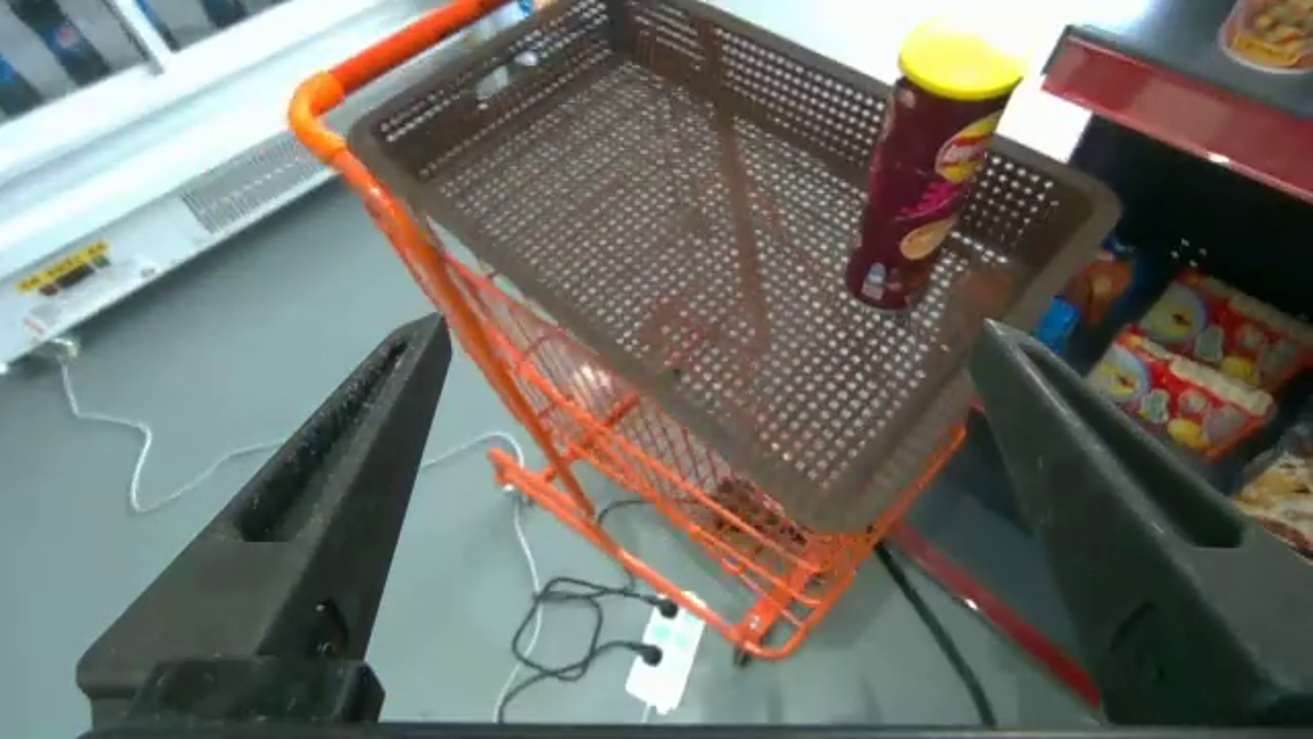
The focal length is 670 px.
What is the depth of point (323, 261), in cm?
165.9
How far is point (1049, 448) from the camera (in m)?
0.099
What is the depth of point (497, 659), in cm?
113.4
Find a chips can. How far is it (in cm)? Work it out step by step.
Position in the image: (928, 167)
Opposite edges: (875, 150), (967, 190)
Size in the image = sqrt((967 - 875)^2 + (190 - 150)^2) = 100 px
Physical size ≈ 6.5 cm
Distance from the camera = focal length * physical size / size in the image = 670 * 6.5 / 100 = 43.5 cm
